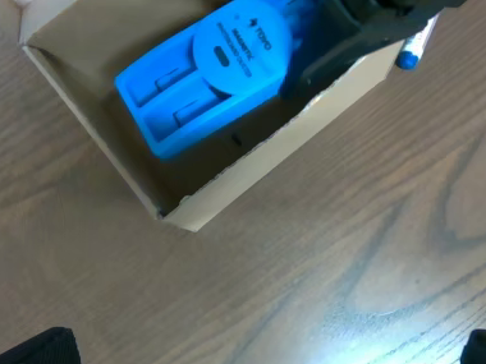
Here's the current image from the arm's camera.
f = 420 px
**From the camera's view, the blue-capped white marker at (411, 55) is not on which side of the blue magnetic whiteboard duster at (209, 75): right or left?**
Left

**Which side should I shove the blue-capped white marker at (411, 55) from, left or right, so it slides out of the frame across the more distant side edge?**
Right

